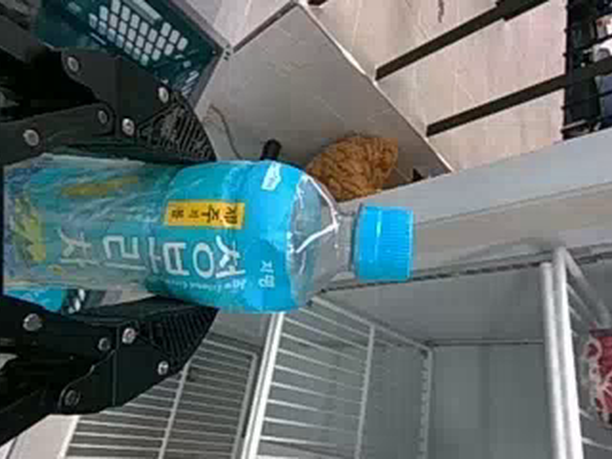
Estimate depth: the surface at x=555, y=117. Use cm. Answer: Maybe 280 cm.
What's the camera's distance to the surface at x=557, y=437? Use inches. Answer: Approximately 9 in.
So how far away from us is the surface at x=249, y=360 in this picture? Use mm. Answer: The surface at x=249, y=360 sits about 942 mm away.
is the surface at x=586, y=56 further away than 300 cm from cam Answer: Yes.
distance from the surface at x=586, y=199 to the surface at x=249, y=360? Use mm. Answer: It's about 826 mm.
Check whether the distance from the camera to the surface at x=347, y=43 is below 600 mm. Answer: No.
